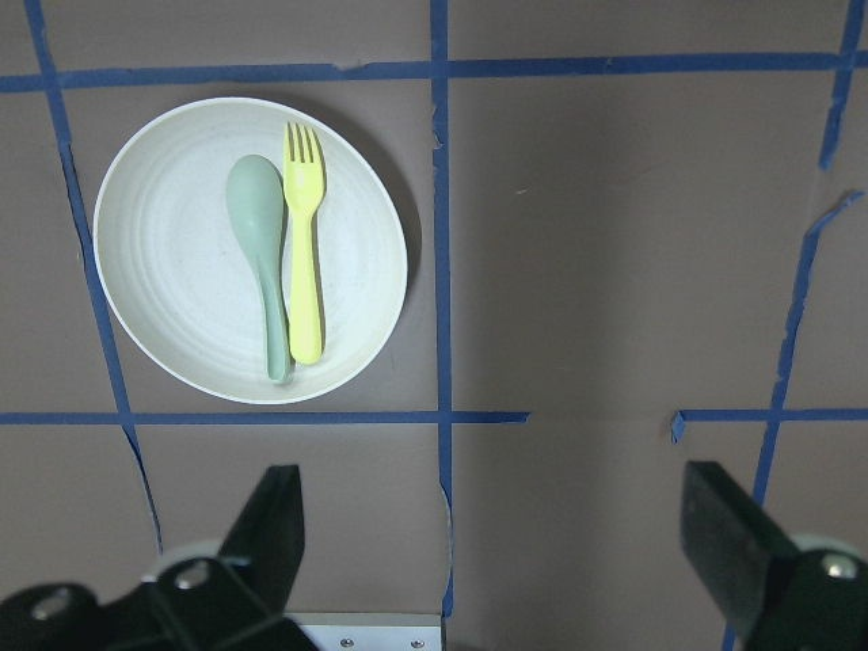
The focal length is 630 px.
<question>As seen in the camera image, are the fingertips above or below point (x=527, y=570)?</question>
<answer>The fingertips appear above point (x=527, y=570) in the camera image.</answer>
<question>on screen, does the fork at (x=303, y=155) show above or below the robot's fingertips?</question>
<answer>In the photo, the fork at (x=303, y=155) is above the robot's fingertips.</answer>
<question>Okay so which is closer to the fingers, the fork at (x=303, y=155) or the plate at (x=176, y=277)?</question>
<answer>Looks like the fork.</answer>
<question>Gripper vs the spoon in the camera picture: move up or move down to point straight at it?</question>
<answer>Camera frame says up.</answer>
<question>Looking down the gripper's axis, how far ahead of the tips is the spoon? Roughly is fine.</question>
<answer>Close to 25 centimeters.</answer>
